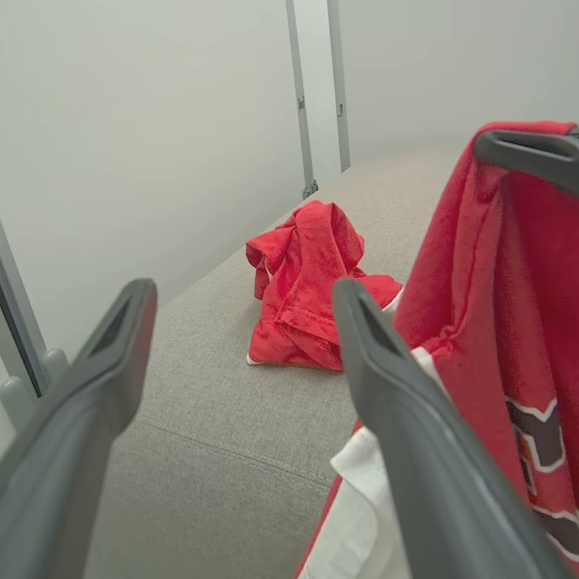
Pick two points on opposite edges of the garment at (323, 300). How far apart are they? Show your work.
Physical size: about 13.9 cm
Edge pixels: (323, 204), (324, 367)
Apparent size = sqrt((324 - 323)^2 + (367 - 204)^2) = 163 px
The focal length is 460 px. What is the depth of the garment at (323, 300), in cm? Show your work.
Depth = focal length * physical size / apparent size = 460 * 13.9 / 163 = 39.2 cm
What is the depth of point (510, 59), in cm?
103.3
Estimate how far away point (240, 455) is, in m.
0.35
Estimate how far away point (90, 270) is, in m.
0.80
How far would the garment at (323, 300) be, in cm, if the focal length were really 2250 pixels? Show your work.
Depth = focal length * physical size / apparent size = 2250 * 13.9 / 163 = 191.9 cm
